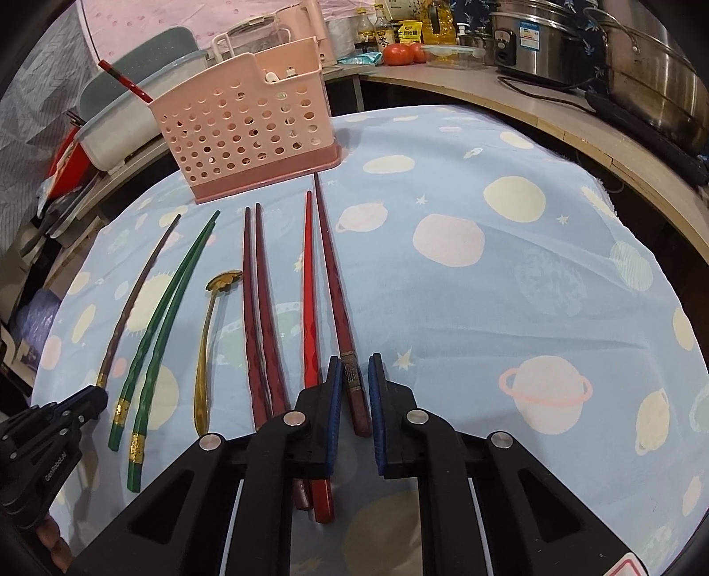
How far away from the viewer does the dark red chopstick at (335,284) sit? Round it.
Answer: 16 cm
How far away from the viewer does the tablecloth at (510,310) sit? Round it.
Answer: 13 cm
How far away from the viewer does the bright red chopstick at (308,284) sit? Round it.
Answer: 16 cm
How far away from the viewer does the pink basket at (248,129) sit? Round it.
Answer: 22 cm
